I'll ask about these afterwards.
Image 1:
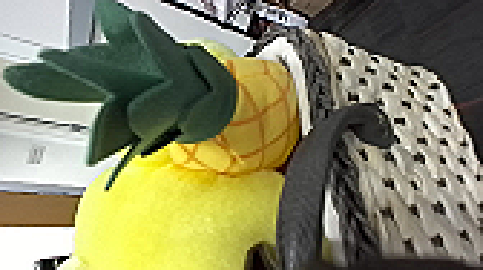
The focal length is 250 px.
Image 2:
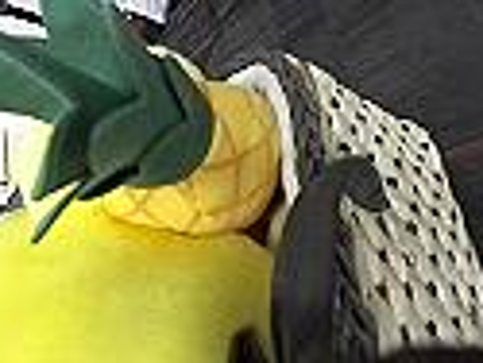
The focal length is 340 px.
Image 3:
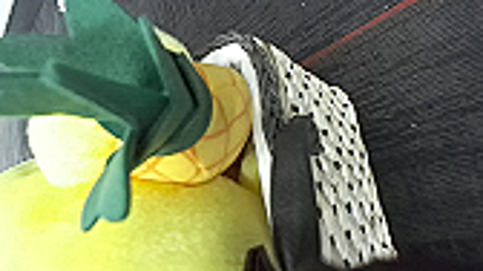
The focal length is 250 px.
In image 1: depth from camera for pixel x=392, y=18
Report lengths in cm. 102 cm
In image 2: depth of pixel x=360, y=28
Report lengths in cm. 76 cm
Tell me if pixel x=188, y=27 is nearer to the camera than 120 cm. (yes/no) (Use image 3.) yes
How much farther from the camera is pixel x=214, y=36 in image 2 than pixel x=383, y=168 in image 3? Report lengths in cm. 81 cm
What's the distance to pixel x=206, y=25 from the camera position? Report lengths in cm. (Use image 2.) 112 cm
